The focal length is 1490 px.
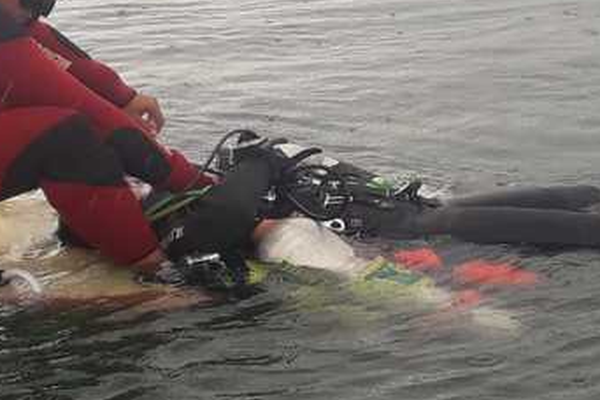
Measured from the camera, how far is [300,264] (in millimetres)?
6931

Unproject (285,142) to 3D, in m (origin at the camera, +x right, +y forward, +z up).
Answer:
(-0.08, 7.57, 0.29)

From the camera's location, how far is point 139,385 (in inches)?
234

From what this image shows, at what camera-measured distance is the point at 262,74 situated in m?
10.6

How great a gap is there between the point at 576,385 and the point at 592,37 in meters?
5.99

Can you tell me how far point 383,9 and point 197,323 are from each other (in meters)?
6.23

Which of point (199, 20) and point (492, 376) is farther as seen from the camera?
point (199, 20)

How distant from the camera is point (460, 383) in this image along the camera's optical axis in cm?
584

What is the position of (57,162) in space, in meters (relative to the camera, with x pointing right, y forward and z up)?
(-1.05, 6.47, 0.16)

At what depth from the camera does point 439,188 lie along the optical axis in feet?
27.3

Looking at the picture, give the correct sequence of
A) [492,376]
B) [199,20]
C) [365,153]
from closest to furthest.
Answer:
[492,376] < [365,153] < [199,20]

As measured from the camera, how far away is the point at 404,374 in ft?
19.5

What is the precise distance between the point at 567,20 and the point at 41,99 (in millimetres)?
6385

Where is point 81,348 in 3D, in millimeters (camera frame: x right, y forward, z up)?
(-917, 6299, -621)

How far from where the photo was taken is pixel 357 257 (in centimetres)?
700

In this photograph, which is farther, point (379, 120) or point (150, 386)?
point (379, 120)

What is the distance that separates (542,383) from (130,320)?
6.09 ft

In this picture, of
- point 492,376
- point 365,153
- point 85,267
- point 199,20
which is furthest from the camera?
point 199,20

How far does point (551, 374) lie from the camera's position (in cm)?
590

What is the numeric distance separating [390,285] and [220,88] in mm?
3934

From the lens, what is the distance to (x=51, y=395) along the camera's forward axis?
5860mm

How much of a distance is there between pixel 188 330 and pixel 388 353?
91 centimetres

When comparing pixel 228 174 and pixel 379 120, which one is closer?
pixel 228 174
